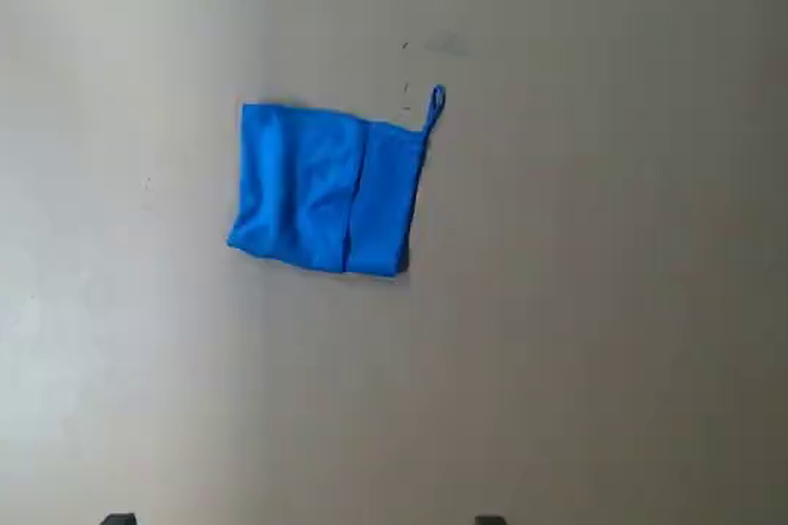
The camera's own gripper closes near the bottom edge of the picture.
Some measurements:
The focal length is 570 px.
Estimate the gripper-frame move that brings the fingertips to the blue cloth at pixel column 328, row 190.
left: 0.2 in; up: 5.3 in; forward: 16.2 in
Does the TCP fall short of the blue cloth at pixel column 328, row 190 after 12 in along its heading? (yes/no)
yes
